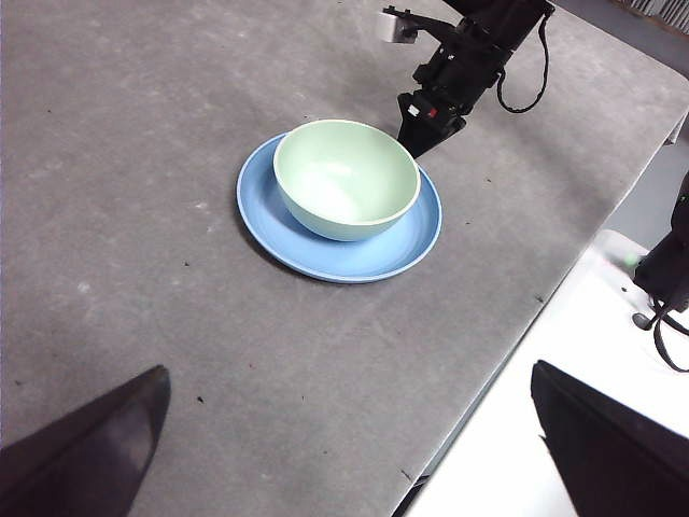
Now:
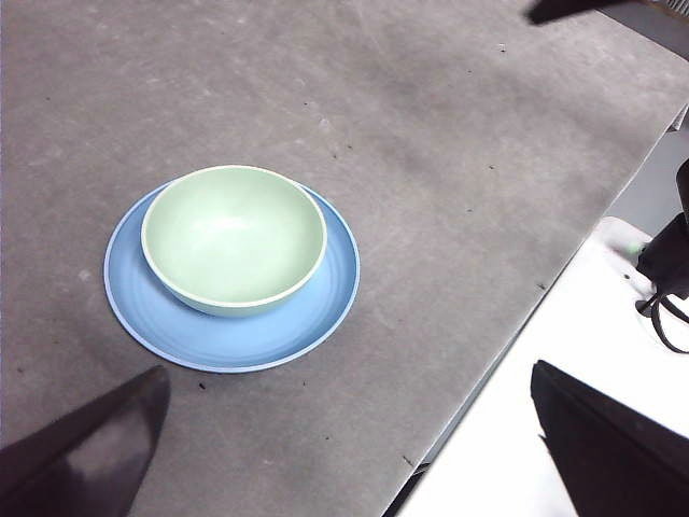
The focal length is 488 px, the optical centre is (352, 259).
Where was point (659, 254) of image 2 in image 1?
[655, 268]
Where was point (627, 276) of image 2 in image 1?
[624, 289]
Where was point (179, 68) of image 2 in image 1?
[180, 81]
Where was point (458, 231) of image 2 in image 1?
[456, 243]
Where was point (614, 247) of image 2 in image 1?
[611, 259]
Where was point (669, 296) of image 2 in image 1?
[669, 312]
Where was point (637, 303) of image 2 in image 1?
[636, 317]
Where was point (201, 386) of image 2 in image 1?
[200, 399]
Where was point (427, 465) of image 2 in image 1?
[427, 477]
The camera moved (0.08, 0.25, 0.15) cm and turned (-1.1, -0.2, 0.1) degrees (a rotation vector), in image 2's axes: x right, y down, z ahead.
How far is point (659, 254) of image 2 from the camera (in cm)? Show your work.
Match in image 1: (655, 268)
Lens distortion: small
With the camera's turn undone = (655, 268) rotated by (1.1, 0.2, -0.1) degrees = (657, 258)
Disparity in y = 258 - 254 = 4 px, too small to triangulate
Depth ≈ 48.4 cm
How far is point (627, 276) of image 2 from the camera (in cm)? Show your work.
Match in image 1: (624, 289)
Lens distortion: small
With the camera's turn undone = (624, 289) rotated by (1.1, 0.2, -0.1) degrees = (626, 279)
Disparity in y = 279 - 276 = 3 px, too small to triangulate
Depth ≈ 49.5 cm
